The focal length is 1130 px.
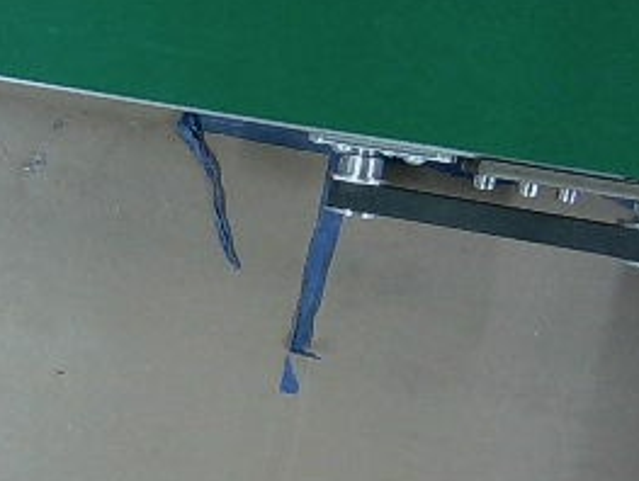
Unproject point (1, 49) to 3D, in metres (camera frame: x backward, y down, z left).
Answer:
(-0.360, -0.062, 0.103)

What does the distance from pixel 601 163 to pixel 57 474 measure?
0.788ft

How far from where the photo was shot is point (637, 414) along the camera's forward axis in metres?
0.476

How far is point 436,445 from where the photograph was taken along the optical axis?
1.533 feet

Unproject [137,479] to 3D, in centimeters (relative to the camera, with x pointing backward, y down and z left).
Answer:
(-45.3, 9.8, 7.4)

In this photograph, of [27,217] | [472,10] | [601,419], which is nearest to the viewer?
[472,10]

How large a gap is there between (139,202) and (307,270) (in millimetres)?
72

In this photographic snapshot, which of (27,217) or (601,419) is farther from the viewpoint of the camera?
(601,419)

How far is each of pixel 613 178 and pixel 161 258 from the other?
0.171m

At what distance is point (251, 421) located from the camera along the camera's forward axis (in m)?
0.456

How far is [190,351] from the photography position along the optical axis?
450 millimetres

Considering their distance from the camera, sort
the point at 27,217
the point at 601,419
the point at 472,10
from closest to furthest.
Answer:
1. the point at 472,10
2. the point at 27,217
3. the point at 601,419

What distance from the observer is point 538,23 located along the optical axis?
1.255 feet

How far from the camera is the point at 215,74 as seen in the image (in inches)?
14.57

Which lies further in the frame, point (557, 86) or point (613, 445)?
point (613, 445)

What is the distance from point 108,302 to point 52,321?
0.078ft

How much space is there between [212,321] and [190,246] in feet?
0.104

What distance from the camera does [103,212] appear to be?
17.33 inches

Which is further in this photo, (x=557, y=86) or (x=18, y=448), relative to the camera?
(x=18, y=448)

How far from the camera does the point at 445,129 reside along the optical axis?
0.381 meters

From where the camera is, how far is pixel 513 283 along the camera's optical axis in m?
0.464

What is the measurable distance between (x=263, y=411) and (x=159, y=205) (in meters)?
0.094

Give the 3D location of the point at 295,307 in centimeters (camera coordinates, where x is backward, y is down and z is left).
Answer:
(-45.4, 2.7, 1.0)
